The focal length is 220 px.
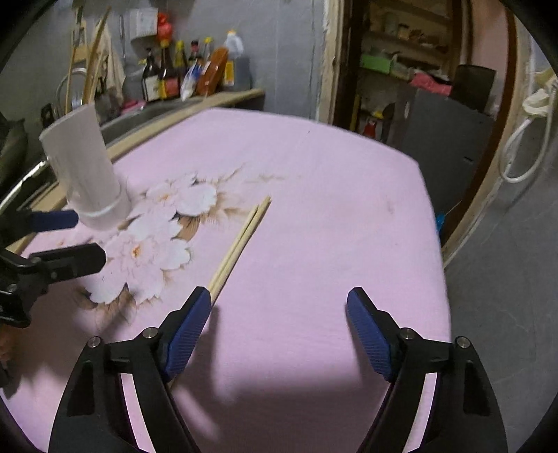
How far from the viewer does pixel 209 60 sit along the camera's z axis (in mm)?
552

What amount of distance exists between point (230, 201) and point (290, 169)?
0.09m

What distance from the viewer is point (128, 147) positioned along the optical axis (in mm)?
323

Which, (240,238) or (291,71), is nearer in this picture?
(240,238)

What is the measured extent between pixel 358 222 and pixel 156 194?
21.5cm

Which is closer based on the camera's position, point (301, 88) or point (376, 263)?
point (376, 263)

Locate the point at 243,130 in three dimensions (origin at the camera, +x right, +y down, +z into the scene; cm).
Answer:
(-5.5, -17.0, 32.7)

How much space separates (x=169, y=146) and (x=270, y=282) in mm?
295

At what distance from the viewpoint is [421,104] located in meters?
0.69

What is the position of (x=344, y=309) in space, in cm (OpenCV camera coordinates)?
(4.4, 5.0, 12.9)

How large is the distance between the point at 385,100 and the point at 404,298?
1.94m

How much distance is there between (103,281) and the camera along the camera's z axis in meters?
0.13

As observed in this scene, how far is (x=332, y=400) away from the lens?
0.290 ft

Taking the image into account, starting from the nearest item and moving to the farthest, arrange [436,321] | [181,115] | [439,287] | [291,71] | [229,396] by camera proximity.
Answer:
[229,396] < [436,321] < [439,287] < [181,115] < [291,71]

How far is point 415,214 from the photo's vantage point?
198mm

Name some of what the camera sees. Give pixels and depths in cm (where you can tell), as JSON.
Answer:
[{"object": "pink flowered cloth", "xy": [313, 196], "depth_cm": 21.2}, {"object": "open doorway", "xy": [419, 70]}]

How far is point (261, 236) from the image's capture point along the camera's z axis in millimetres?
175

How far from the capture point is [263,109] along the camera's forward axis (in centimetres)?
73.4
